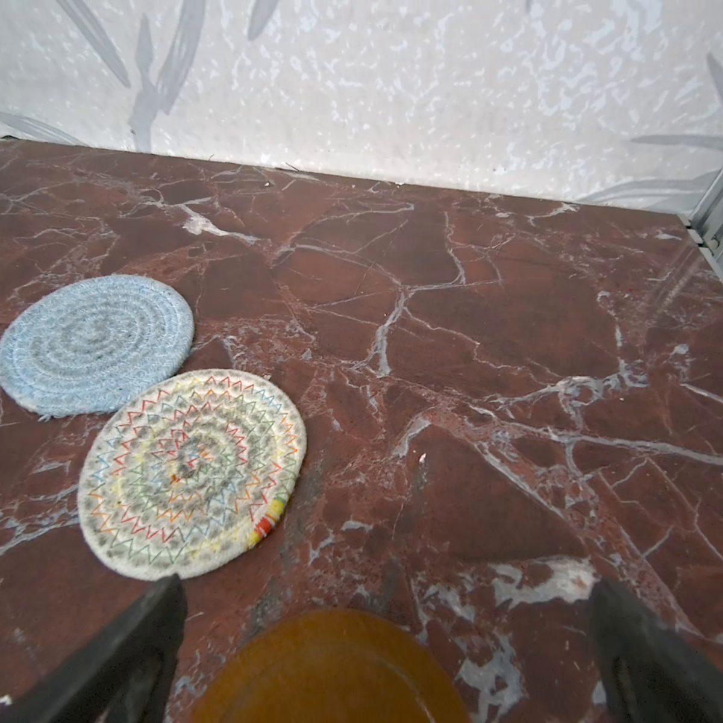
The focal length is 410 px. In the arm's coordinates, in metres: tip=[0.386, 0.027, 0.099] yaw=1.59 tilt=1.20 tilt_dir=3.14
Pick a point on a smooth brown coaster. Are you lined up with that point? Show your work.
Smooth brown coaster: pixel (332, 666)
Spot straight below the gripper: (362, 659)
Error right in the image ≈ -0.011 m
Error up in the image ≈ -0.003 m
Image right, in the arm's axes = (cos(yaw), sin(yaw)) = (cos(1.59), sin(1.59)) = (-0.019, 1.000)
Image up, in the arm's axes = (-sin(yaw), cos(yaw)) = (-1.000, -0.019)
Move = error right × image right + error up × image up = -0.011 × (-0.019, 1.000) + (-0.003) × (-1.000, -0.019) = (0.003, -0.011) m
New position = tip + move = (0.386, 0.027) + (0.003, -0.011) = (0.389, 0.016) m
Length of the move = √(0.003² + (-0.011)²) = 0.011 m
Lined up (within 0.02 m)? 0.011 < 0.02, so yes
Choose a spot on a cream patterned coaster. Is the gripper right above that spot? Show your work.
Cream patterned coaster: pixel (196, 455)
Spot straight below the gripper: (362, 659)
Error right in the image ≈ -0.084 m
Error up in the image ≈ 0.080 m
Image right, in the arm's axes = (cos(yaw), sin(yaw)) = (cos(1.59), sin(1.59)) = (-0.019, 1.000)
Image up, in the arm's axes = (-sin(yaw), cos(yaw)) = (-1.000, -0.019)
Move = error right × image right + error up × image up = -0.084 × (-0.019, 1.000) + 0.080 × (-1.000, -0.019) = (-0.078, -0.086) m
New position = tip + move = (0.386, 0.027) + (-0.078, -0.086) = (0.308, -0.059) m
Length of the move = √((-0.078)² + (-0.086)²) = 0.116 m
Lined up (within 0.02 m)? 0.116 ≥ 0.02, so no
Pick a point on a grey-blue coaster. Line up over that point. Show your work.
Grey-blue coaster: pixel (100, 340)
Spot straight below the gripper: (362, 659)
Error right in the image ≈ -0.161 m
Error up in the image ≈ 0.151 m
Image right, in the arm's axes = (cos(yaw), sin(yaw)) = (cos(1.59), sin(1.59)) = (-0.019, 1.000)
Image up, in the arm's axes = (-sin(yaw), cos(yaw)) = (-1.000, -0.019)
Move = error right × image right + error up × image up = -0.161 × (-0.019, 1.000) + 0.151 × (-1.000, -0.019) = (-0.148, -0.164) m
New position = tip + move = (0.386, 0.027) + (-0.148, -0.164) = (0.238, -0.137) m
Length of the move = √((-0.148)² + (-0.164)²) = 0.221 m
Lined up before moving (within 0.02 m)? 0.221 ≥ 0.02, so no
